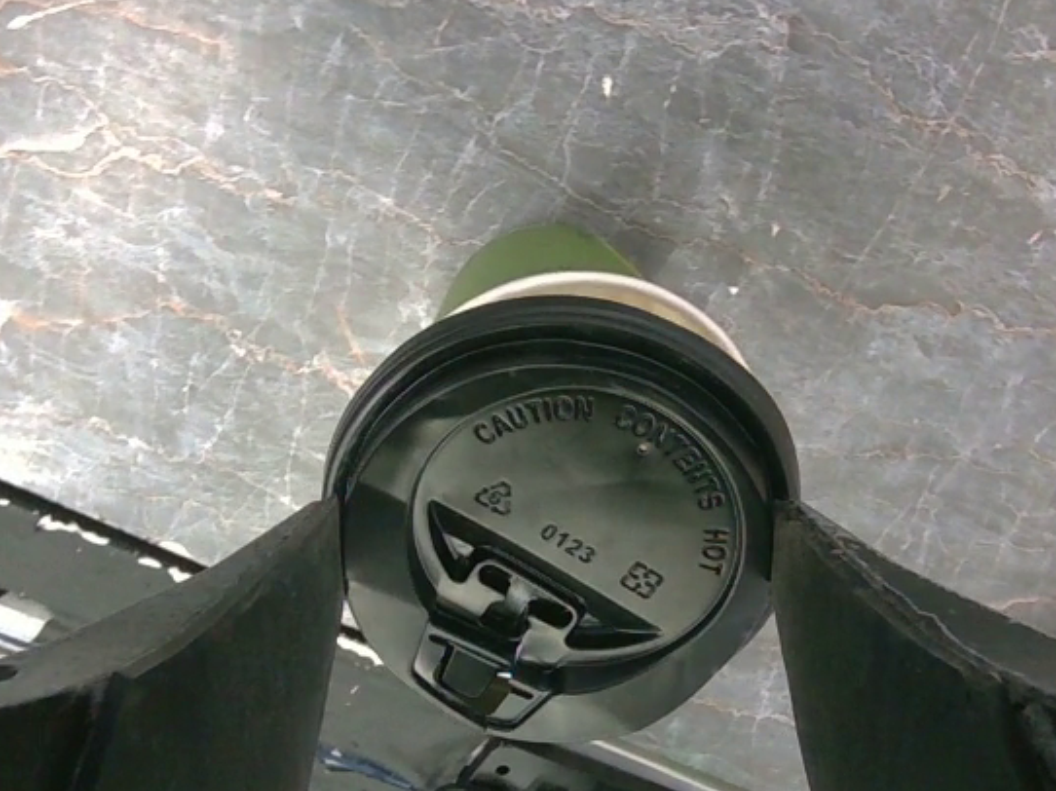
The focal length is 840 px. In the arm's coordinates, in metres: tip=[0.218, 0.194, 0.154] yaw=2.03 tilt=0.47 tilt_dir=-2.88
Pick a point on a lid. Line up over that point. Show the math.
Lid: pixel (562, 470)
Going straight down, the gripper lands at: (557, 518)
Offset right in the image ~ 0.000 m
Offset up in the image ~ 0.010 m
Image right, in the arm's axes = (cos(yaw), sin(yaw)) = (cos(2.03), sin(2.03)) = (-0.443, 0.896)
Image up, in the arm's axes = (-sin(yaw), cos(yaw)) = (-0.896, -0.443)
Move = offset right * image right + offset up * image up = 0.000 * (-0.443, 0.896) + 0.010 * (-0.896, -0.443) = (-0.009, -0.004) m
Goal = tip + move = (0.218, 0.194) + (-0.009, -0.004) = (0.209, 0.190) m
Distance to move = sqrt((-0.009)**2 + (-0.004)**2) = 0.010 m
Lined up to begin with (within 0.02 m)? 0.010 < 0.02, so yes
